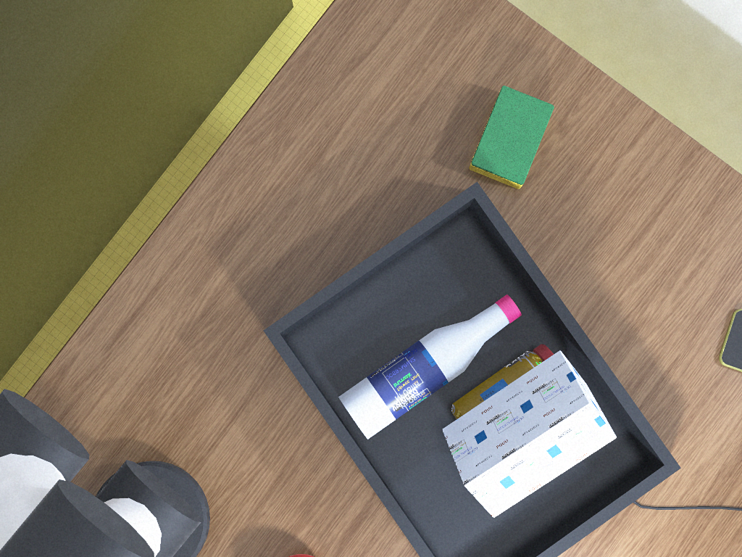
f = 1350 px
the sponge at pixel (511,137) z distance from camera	1.60 m
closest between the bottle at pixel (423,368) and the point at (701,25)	The bottle at pixel (423,368)
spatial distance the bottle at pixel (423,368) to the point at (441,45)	0.40 m
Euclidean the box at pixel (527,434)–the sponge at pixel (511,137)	0.37 m
